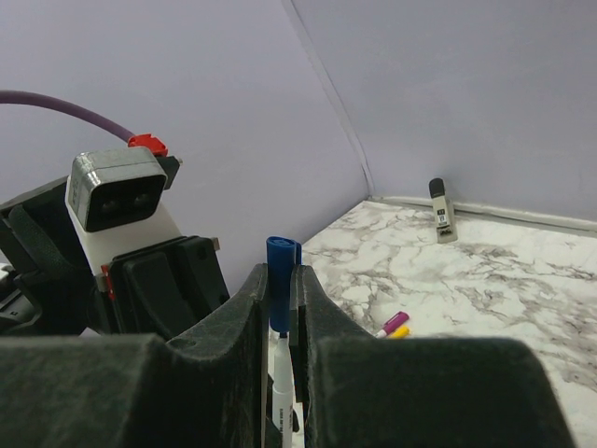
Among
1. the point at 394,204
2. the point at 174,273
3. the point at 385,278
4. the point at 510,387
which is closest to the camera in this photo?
the point at 510,387

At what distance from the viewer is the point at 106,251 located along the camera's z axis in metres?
0.204

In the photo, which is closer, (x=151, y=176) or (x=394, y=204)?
(x=151, y=176)

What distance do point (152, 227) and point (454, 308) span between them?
0.418m

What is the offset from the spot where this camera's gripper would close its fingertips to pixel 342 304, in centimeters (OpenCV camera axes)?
(7.7, 11.1, 45.5)

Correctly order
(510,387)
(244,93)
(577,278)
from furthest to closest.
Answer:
(244,93), (577,278), (510,387)

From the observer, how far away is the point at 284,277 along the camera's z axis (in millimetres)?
125

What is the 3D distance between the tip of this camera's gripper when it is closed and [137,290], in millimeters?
92

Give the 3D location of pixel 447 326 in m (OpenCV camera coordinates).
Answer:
(0.190, 0.130, 0.473)

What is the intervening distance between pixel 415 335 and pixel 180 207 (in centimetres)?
50.4

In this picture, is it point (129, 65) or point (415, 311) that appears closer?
point (415, 311)

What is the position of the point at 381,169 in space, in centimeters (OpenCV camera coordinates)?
(19.3, -13.3, 86.9)

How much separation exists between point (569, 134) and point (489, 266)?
20.6 centimetres

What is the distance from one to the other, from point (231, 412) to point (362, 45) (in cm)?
75.3

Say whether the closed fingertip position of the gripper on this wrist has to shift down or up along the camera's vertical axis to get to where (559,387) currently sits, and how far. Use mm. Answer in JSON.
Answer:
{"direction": "down", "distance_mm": 138}

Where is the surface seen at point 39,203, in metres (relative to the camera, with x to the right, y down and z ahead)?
(-0.167, -0.014, 0.233)

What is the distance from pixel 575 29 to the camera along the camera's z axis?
1.374ft

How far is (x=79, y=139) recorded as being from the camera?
637mm

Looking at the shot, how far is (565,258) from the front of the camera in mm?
485

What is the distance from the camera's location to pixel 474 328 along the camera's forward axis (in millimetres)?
454

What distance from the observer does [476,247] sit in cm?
58.2

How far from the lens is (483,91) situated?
55.1 cm

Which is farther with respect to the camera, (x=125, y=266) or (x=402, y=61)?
(x=402, y=61)

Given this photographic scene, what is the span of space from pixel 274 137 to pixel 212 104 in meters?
0.150

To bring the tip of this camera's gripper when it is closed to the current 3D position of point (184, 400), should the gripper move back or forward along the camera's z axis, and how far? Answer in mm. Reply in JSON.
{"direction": "back", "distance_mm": 115}

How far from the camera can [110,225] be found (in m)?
0.205

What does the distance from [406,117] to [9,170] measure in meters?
0.702
